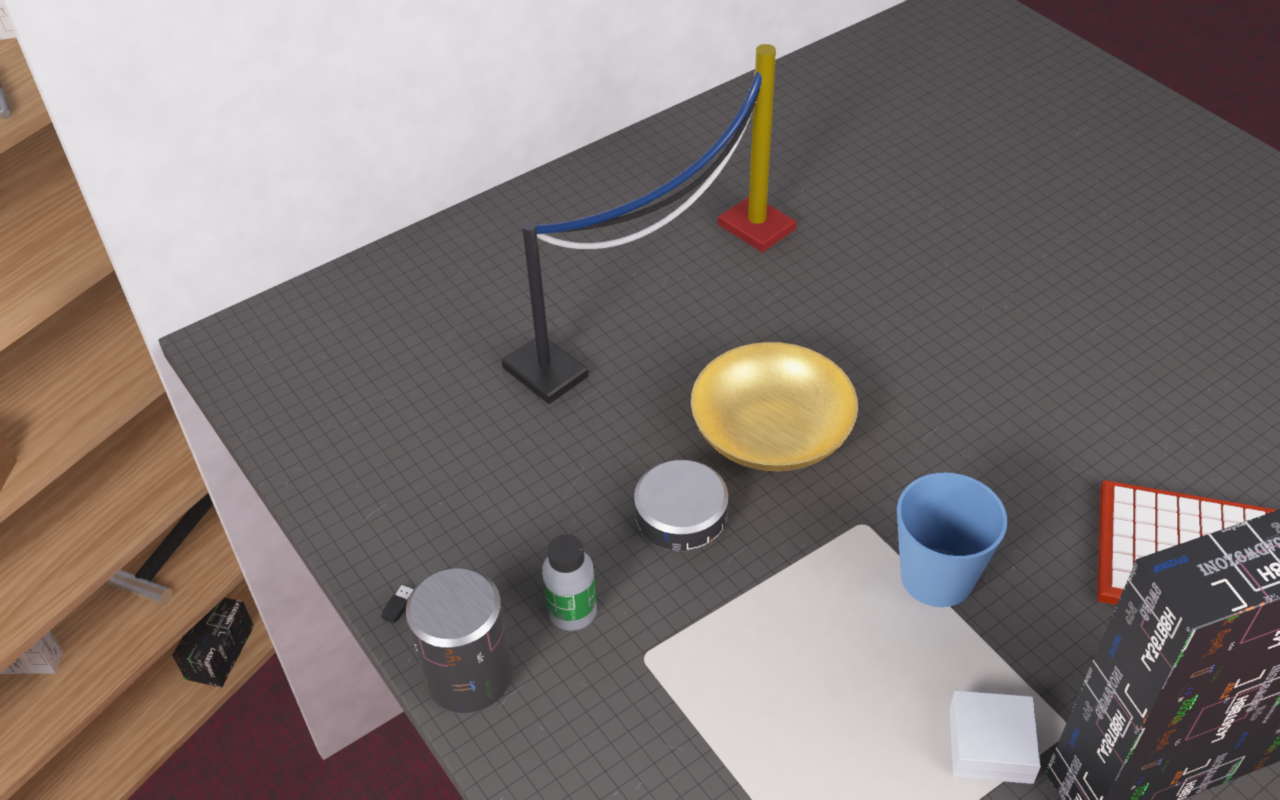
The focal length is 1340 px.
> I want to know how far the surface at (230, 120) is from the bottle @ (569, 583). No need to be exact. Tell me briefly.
Somewhere around 0.6 metres.
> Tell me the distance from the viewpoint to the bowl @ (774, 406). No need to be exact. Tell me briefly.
Roughly 1.3 metres from the viewpoint.
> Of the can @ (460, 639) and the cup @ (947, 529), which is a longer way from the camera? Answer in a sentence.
The cup is further.
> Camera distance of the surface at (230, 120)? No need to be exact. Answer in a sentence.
The camera is 1.3 metres from the surface at (230, 120).
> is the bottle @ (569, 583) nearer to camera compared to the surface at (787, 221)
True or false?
true
